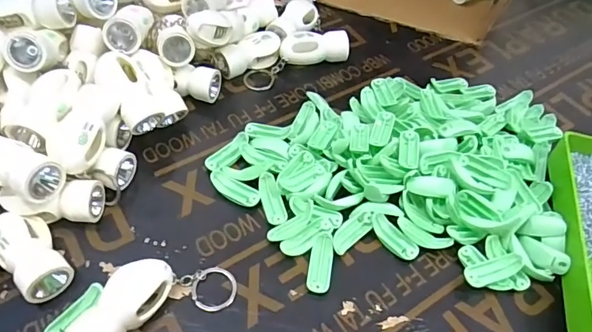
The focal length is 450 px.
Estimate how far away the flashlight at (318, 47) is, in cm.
44.5
